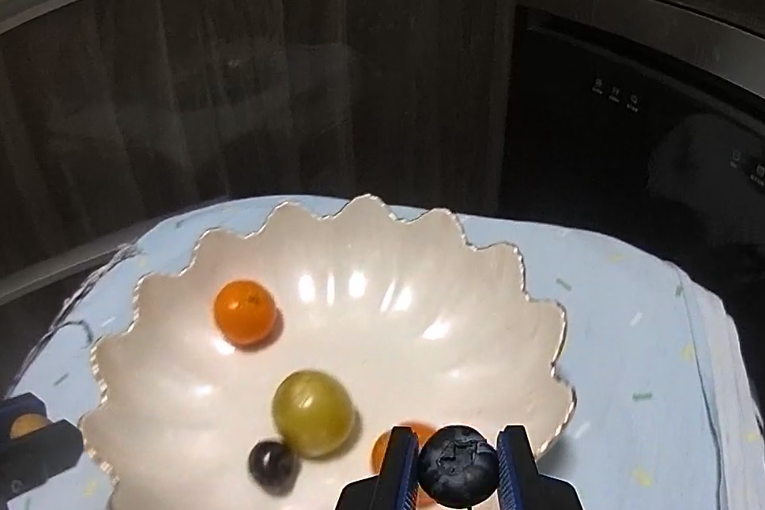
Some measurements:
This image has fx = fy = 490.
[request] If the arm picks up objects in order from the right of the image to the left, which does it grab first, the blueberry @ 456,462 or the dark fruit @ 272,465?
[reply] the blueberry
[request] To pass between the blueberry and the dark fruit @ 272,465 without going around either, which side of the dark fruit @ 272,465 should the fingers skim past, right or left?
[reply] right
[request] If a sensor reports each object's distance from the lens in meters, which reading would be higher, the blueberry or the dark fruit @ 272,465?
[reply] the dark fruit
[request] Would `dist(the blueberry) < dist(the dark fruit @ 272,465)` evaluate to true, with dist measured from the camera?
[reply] yes
